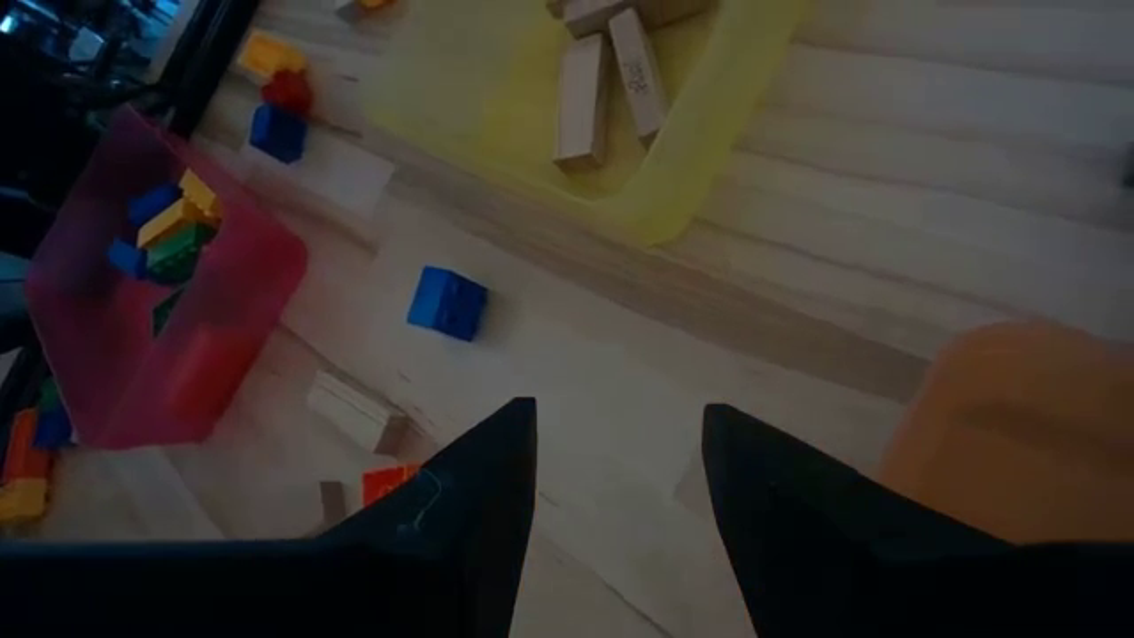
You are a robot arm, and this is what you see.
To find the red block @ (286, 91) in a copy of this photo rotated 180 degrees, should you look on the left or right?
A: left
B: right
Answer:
B
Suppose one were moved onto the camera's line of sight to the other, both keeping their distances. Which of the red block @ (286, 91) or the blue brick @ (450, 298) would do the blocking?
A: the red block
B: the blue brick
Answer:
B
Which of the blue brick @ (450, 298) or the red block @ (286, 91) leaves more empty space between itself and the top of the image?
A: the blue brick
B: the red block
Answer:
A
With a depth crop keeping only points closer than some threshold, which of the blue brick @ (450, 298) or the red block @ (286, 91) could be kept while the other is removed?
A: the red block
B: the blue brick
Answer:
B
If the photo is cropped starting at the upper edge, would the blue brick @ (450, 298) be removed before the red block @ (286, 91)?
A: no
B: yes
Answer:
A
